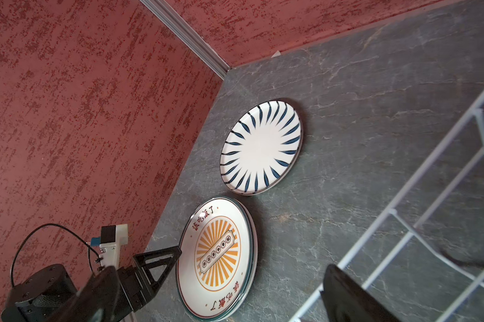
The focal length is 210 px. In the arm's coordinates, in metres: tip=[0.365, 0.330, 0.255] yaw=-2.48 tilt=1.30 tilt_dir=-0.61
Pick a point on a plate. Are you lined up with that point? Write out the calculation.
Plate: pixel (263, 142)
Going straight down, the gripper lands at: (377, 317)
Offset right in the picture ≈ -0.080 m
Offset up in the picture ≈ 0.286 m
Picture right, in the arm's axes = (cos(yaw), sin(yaw)) = (cos(-2.48), sin(-2.48)) = (-0.789, -0.614)
Picture up, in the arm's axes = (-sin(yaw), cos(yaw)) = (0.614, -0.789)
Move = offset right × picture right + offset up × picture up = -0.080 × (-0.789, -0.614) + 0.286 × (0.614, -0.789) = (0.239, -0.177) m
Target = tip + move = (0.365, 0.330) + (0.239, -0.177) = (0.604, 0.153) m
Length of the move = √(0.239² + (-0.177)²) = 0.297 m
Lined up (within 0.02 m)? 0.297 ≥ 0.02, so no
